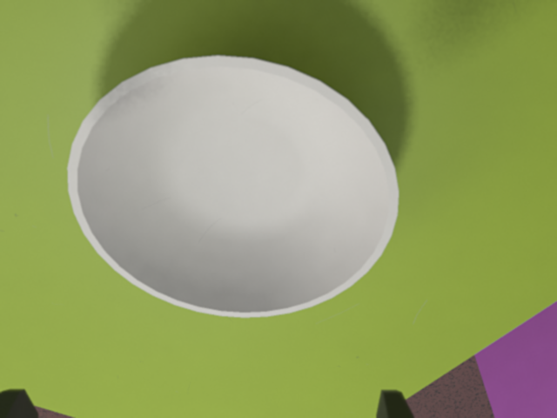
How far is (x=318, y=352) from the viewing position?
26.3cm

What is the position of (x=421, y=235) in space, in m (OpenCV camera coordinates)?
(0.061, 0.011, 0.208)

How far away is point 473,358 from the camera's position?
1.608 meters

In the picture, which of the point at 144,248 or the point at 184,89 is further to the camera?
the point at 144,248

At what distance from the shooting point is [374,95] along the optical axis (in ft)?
0.552

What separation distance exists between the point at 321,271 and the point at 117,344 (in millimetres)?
136

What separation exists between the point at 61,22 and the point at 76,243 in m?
0.099

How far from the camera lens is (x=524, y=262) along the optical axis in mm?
216

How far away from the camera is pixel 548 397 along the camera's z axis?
1.296 meters

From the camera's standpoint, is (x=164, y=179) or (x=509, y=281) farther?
(x=509, y=281)

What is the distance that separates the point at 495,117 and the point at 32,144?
0.558 feet

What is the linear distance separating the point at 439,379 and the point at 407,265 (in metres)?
1.653

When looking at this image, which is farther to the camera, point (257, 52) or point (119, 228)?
point (119, 228)

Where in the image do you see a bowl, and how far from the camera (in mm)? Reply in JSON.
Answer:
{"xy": [232, 186], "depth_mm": 190}

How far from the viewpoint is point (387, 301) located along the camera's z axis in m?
0.235

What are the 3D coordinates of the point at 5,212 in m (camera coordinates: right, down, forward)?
(-0.116, 0.002, 0.207)

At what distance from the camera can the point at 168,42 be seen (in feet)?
0.521

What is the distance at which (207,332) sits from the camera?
0.836 feet
